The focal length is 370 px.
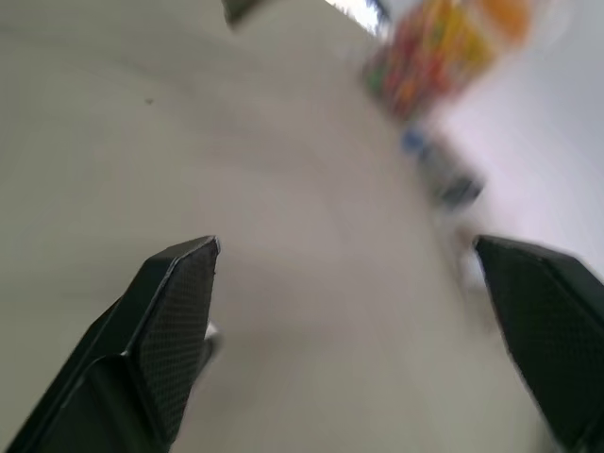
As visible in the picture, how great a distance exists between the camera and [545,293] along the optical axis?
0.073 metres

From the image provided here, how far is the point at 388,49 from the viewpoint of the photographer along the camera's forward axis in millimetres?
528

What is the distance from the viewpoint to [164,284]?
0.070m

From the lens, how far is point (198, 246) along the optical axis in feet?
0.290

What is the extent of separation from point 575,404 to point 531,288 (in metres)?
0.022

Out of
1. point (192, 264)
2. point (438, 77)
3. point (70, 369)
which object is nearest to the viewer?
point (70, 369)

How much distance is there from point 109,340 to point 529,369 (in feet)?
0.273

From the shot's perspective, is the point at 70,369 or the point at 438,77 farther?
the point at 438,77

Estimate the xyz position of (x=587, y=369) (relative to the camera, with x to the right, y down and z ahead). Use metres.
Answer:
(0.050, 0.025, 0.064)

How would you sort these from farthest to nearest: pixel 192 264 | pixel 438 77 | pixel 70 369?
pixel 438 77 → pixel 192 264 → pixel 70 369

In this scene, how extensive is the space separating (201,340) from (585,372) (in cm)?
7.7

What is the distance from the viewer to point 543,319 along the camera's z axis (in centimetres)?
7.4

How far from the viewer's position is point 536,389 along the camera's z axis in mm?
76

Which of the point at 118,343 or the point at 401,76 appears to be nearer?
the point at 118,343

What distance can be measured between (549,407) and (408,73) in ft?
1.739

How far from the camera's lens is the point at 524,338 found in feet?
0.267

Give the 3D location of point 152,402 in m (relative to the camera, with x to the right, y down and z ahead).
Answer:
(-0.025, 0.030, 0.063)

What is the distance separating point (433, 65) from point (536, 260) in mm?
516

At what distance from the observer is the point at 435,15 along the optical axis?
47.8 cm

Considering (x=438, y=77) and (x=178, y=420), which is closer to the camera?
(x=178, y=420)

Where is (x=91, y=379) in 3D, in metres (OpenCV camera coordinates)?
(-0.031, 0.023, 0.055)

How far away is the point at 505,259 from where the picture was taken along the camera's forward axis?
0.087 meters
